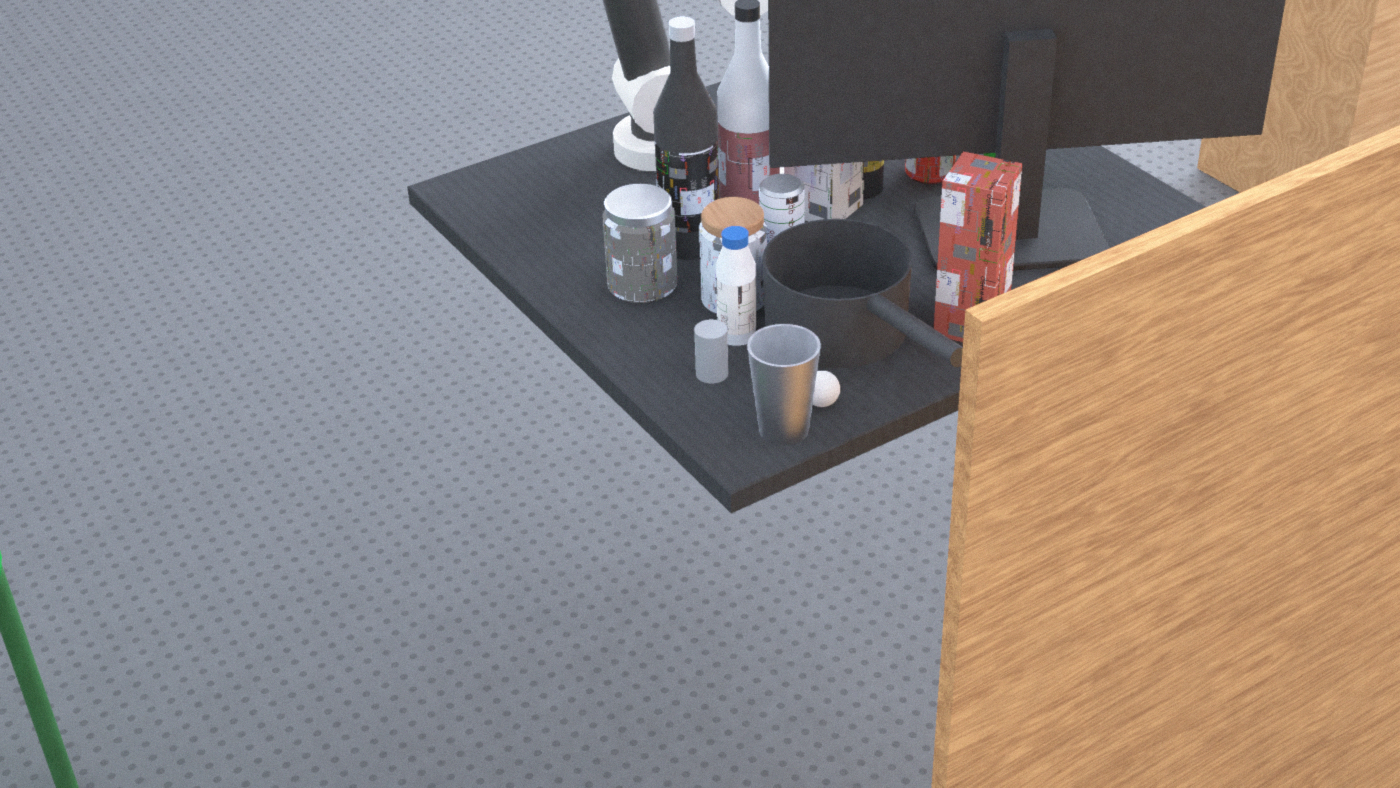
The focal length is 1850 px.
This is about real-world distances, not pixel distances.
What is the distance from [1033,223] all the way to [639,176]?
0.526 metres

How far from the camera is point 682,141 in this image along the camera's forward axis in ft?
7.169

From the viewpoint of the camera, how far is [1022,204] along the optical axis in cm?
225.3

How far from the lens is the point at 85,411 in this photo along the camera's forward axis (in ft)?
10.575

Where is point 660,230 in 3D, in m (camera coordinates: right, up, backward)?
(-0.046, 0.190, -2.154)

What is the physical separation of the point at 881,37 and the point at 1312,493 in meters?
0.709

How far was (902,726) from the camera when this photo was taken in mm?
2589

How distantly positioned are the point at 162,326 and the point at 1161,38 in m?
2.006

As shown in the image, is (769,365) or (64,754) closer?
(769,365)

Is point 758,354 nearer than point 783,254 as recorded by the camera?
Yes

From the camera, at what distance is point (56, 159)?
154.83 inches

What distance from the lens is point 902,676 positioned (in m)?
2.666

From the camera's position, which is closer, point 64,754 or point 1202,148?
point 64,754

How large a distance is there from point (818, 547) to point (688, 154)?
892 millimetres

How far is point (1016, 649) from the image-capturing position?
5.506ft

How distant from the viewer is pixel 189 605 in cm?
282.5

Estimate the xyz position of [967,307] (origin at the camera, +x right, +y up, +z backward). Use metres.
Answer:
(0.303, 0.098, -2.100)

